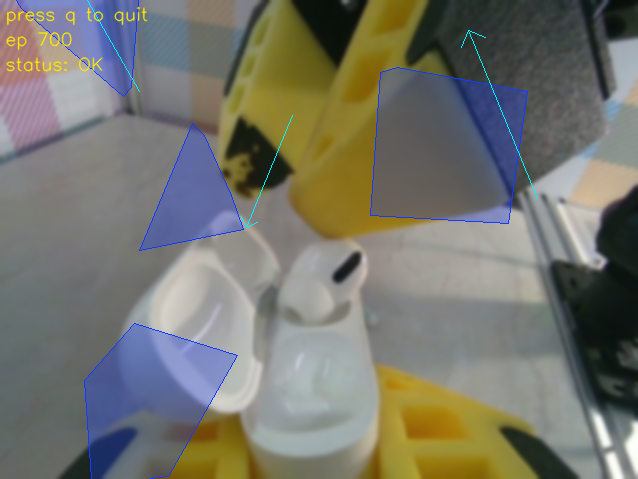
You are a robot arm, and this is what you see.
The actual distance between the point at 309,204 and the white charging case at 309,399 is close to 0.04 m.
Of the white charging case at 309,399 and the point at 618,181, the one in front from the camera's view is the white charging case at 309,399.
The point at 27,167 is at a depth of 0.52 m.
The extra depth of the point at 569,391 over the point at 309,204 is 0.26 m.
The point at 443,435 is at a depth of 0.07 m.
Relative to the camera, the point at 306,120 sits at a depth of 0.13 m.
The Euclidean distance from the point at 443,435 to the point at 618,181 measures 0.74 m.
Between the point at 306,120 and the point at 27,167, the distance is 0.55 m.
